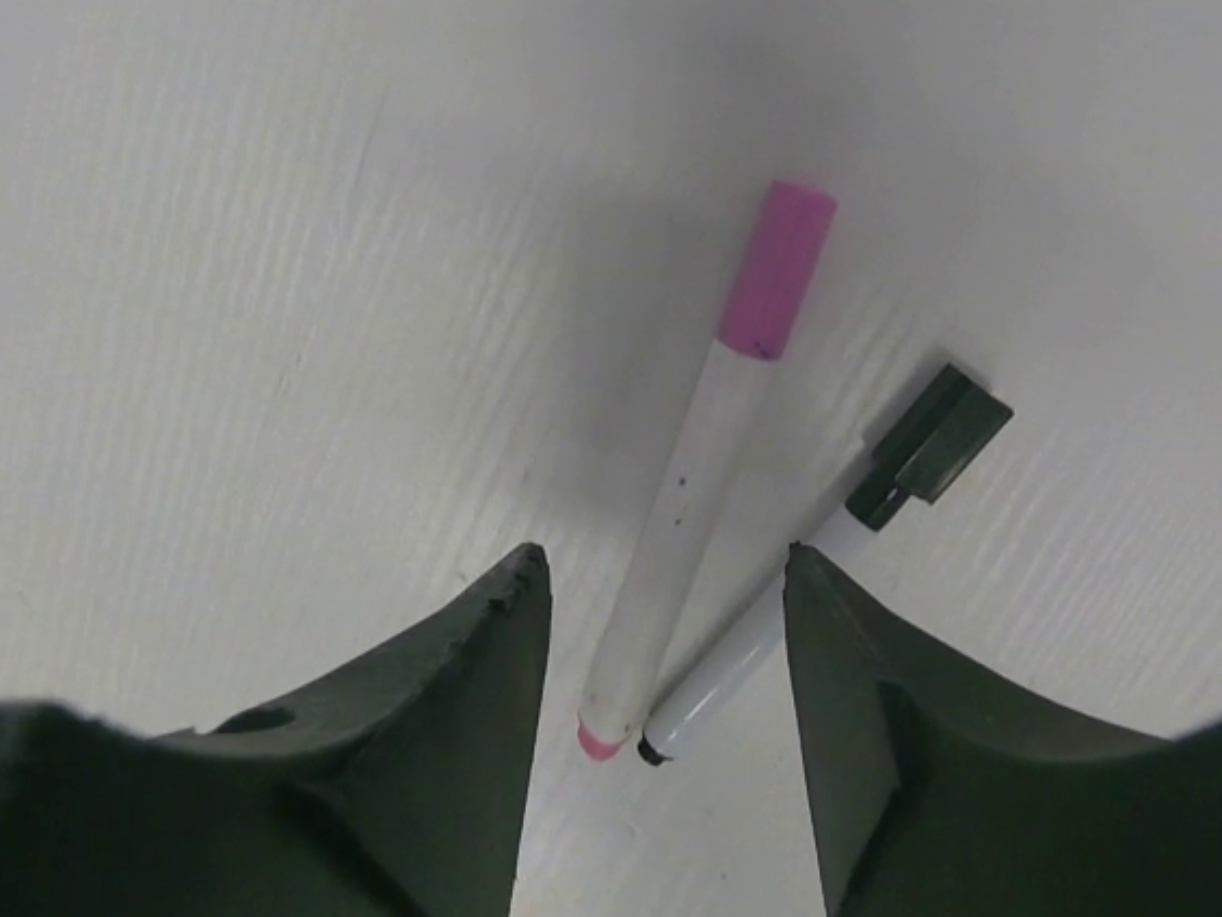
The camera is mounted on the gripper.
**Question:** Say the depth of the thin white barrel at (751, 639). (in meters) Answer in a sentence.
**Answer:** The camera sees the thin white barrel at (751, 639) at a depth of 0.178 m.

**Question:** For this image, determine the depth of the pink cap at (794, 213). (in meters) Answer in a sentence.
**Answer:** Measured from the camera, the pink cap at (794, 213) is 0.145 m away.

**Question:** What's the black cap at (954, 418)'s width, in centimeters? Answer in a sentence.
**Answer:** The black cap at (954, 418) is roughly 1.4 cm across.

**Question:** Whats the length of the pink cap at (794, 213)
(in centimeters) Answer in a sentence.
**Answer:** Lengthwise, the pink cap at (794, 213) comes in at around 3.1 cm.

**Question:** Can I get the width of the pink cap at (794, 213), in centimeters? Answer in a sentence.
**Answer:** The pink cap at (794, 213) is approximately 1.3 cm in width.

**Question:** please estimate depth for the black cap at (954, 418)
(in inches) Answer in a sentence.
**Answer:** The black cap at (954, 418) lies at roughly 5.9 in from the camera.

